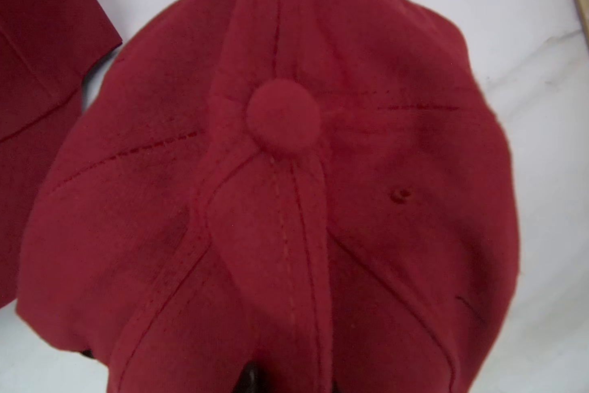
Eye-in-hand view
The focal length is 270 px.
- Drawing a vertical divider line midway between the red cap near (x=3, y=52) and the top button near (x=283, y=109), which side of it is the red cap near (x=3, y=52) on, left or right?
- Left
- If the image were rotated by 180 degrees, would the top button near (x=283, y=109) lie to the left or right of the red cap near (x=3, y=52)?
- Left
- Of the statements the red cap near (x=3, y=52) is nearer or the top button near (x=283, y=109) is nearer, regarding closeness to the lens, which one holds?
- The top button is nearer
